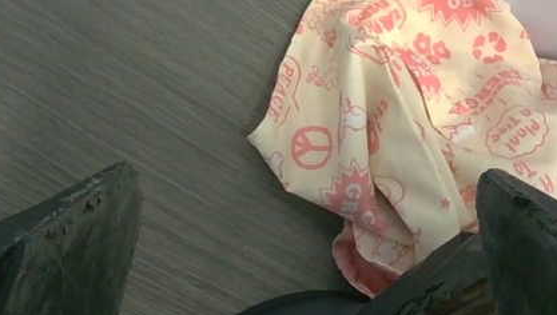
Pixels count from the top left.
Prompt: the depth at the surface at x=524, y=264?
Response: Looking through the camera, the surface at x=524, y=264 is about 11.3 cm away.

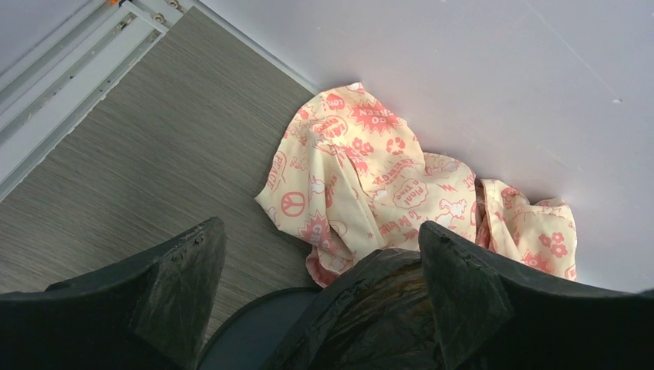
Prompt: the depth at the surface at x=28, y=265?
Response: Looking through the camera, the surface at x=28, y=265 is about 27.1 cm away.

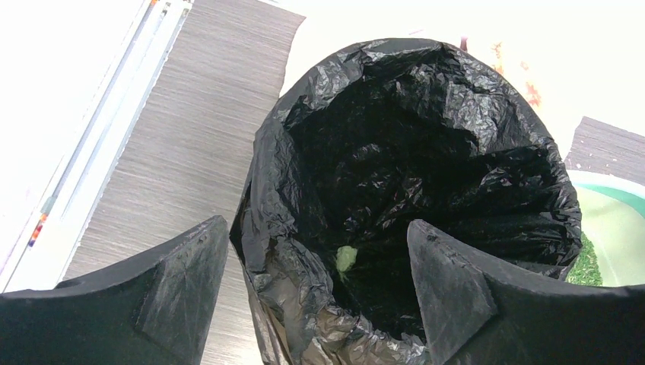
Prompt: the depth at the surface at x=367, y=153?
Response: Looking through the camera, the surface at x=367, y=153 is about 37.0 cm away.

